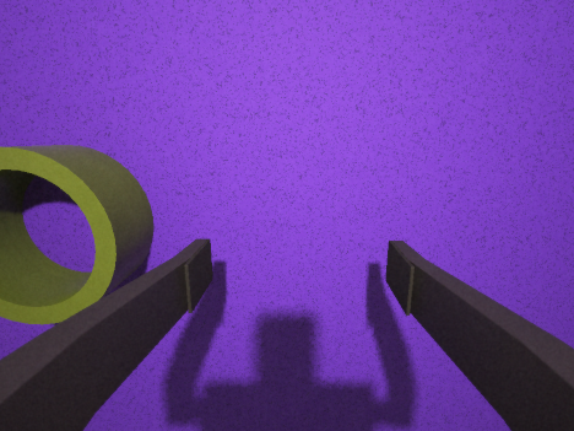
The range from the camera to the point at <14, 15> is 19.3 centimetres.
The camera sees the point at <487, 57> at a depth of 19.2 centimetres.
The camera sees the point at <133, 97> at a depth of 20.2 centimetres.
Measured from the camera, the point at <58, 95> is 20.3 centimetres away.
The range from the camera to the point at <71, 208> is 21.9 centimetres.
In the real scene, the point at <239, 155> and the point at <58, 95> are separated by 11.5 centimetres, point to point.
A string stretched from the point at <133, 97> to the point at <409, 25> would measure 17.1 centimetres.
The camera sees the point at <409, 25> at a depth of 18.9 centimetres.
